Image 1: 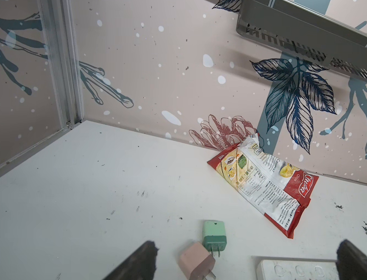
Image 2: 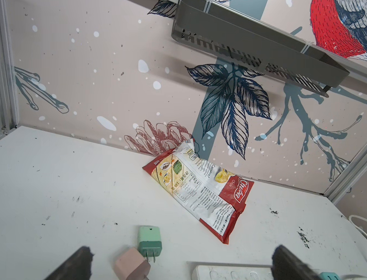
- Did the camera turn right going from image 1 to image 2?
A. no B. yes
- B
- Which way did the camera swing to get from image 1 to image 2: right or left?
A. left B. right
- B
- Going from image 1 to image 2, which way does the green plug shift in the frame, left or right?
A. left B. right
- A
